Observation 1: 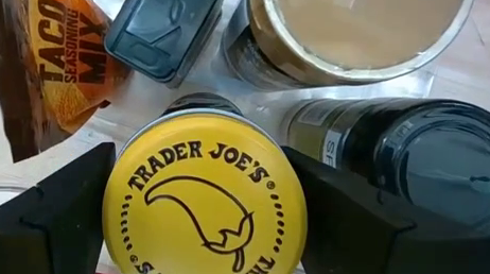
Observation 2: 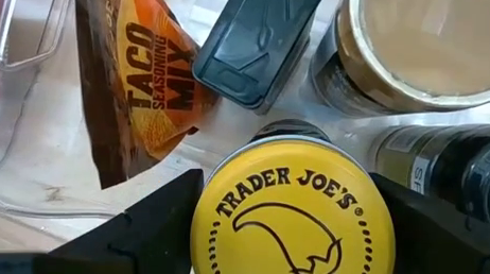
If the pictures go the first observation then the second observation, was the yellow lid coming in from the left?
yes

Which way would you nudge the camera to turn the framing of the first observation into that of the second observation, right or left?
left

